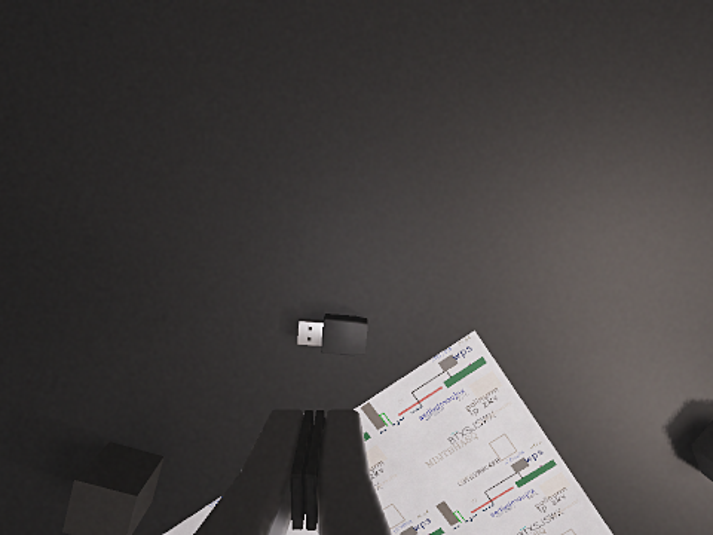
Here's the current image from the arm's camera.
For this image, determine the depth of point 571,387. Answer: 21.6 cm
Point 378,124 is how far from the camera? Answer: 18.9 cm
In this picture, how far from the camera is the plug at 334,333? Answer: 19.7 cm
